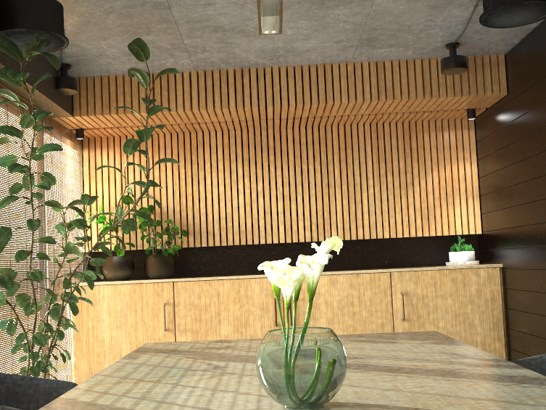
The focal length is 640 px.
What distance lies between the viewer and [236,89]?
7.26 metres

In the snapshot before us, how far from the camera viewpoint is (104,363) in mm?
7166

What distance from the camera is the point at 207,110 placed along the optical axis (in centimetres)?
713

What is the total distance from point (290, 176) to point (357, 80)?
1593 mm

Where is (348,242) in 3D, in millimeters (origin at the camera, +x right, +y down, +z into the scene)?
(946, 475, 8095)

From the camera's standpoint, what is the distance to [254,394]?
2272mm

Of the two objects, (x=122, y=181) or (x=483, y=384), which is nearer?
(x=483, y=384)

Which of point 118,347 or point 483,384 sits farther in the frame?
point 118,347

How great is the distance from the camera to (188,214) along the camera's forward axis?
793 centimetres

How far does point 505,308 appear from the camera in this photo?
7232 mm

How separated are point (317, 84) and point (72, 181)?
308 centimetres

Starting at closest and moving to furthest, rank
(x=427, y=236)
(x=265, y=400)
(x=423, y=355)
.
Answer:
(x=265, y=400) < (x=423, y=355) < (x=427, y=236)

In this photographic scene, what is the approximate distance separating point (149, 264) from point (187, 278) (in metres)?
0.53

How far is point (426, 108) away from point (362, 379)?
538cm

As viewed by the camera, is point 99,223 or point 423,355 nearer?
point 423,355

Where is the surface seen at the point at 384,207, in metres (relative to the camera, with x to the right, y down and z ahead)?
(1.37, 0.04, 7.93)

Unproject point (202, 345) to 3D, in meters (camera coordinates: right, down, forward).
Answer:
(-0.41, 0.83, 3.74)

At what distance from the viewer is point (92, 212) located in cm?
793

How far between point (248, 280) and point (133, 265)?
1.41m

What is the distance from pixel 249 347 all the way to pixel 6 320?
8.58 ft

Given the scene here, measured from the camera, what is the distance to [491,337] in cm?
719

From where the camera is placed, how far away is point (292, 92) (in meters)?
6.91

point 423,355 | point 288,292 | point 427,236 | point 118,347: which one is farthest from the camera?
point 427,236
